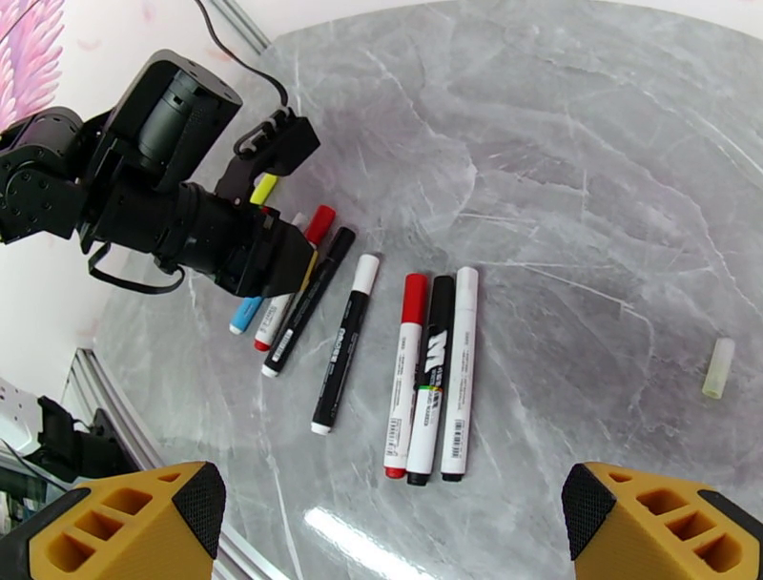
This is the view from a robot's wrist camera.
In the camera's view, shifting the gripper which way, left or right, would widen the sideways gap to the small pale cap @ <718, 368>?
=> left
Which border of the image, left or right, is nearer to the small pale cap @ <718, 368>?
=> right
